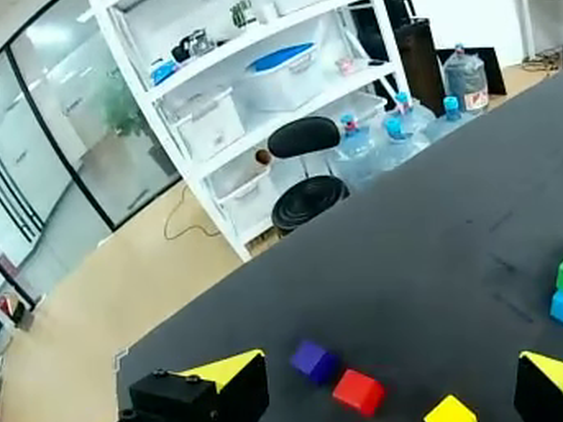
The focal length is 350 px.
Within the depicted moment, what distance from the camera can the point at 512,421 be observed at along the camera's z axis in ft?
0.624

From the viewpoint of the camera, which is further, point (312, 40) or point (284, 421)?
point (312, 40)

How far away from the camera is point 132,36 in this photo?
5.057 feet

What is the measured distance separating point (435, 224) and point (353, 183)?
3.768 feet

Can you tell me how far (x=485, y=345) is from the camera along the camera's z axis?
0.833ft

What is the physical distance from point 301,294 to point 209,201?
1.228 m

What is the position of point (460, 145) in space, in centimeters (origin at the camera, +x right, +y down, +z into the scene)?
(28.4, -11.2, 50.0)

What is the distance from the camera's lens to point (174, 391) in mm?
75

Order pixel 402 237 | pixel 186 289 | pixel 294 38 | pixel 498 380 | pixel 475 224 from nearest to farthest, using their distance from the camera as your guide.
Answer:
pixel 498 380
pixel 475 224
pixel 402 237
pixel 294 38
pixel 186 289

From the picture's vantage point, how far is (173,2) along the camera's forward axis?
1.522m

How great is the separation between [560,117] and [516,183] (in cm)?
21.9

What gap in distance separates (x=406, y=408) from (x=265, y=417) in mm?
146

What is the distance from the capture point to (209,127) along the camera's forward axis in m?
1.449

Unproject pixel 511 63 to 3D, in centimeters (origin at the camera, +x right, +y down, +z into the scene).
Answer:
(175.2, -126.4, 216.1)

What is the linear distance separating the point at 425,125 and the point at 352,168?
36.5cm

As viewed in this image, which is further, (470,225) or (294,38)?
(294,38)

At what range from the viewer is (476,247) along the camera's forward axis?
1.118 ft

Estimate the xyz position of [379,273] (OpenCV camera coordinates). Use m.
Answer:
(0.112, 0.072, 0.383)

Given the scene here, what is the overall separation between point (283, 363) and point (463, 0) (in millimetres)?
2539

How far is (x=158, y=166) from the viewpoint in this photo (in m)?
3.177

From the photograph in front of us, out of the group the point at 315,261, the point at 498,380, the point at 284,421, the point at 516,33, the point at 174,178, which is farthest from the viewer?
the point at 174,178

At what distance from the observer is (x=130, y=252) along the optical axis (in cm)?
264.1
